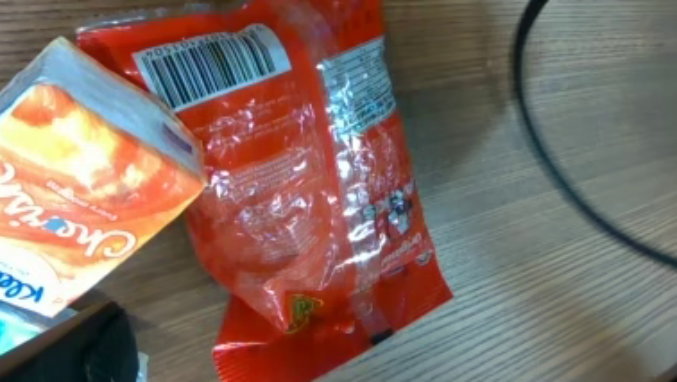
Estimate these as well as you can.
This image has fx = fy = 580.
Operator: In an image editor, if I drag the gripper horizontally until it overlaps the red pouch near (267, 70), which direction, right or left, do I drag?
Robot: Left.
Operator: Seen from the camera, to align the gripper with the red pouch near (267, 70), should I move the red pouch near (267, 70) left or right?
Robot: Right.
